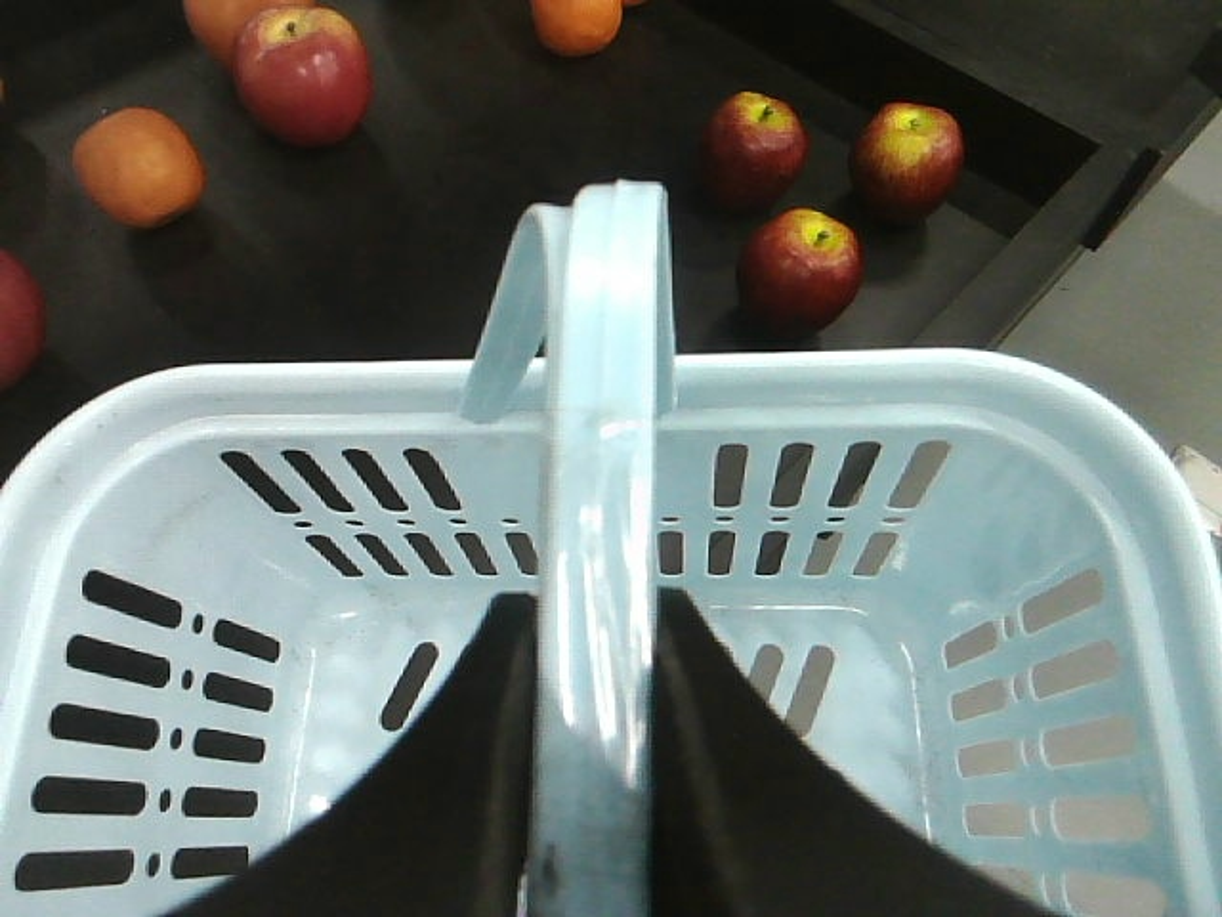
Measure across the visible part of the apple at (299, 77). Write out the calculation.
Physical size ≈ 9.0 cm
Edge pixels: (235, 77), (371, 77)
Size in the image = 371 - 235 = 136 px
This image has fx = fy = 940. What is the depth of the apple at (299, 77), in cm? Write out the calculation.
Depth = focal length * physical size / size in the image = 940 * 9.0 / 136 = 62.2 cm
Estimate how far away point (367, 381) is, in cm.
23.8
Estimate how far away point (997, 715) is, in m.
0.264
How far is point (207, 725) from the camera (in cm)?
29.2
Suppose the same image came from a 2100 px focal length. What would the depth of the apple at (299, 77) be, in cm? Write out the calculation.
Depth = focal length * physical size / size in the image = 2100 * 9.0 / 136 = 139.0 cm
